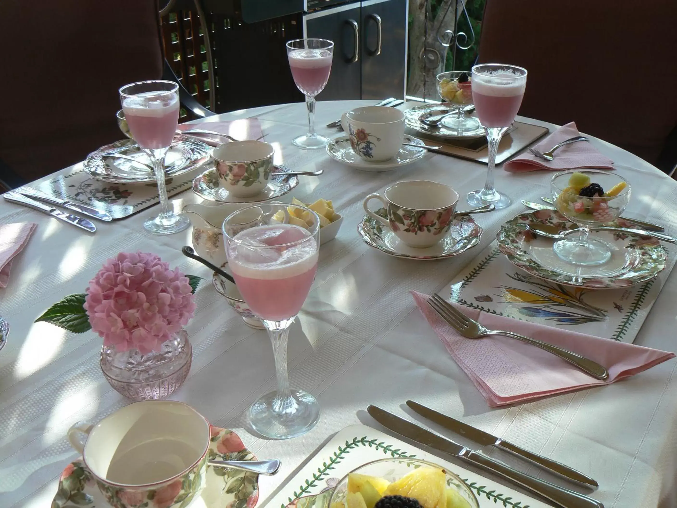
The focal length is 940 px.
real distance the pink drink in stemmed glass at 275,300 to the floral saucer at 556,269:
33 centimeters.
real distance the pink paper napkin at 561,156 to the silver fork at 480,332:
46 centimeters.
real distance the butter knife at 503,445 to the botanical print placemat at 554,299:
21 centimeters.
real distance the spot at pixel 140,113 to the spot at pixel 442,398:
48 centimeters.
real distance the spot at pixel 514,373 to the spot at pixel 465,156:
49 centimeters.
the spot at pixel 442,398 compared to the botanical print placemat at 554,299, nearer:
The spot at pixel 442,398.
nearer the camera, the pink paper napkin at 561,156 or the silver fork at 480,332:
The silver fork.
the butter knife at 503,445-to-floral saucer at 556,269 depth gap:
20 centimeters.
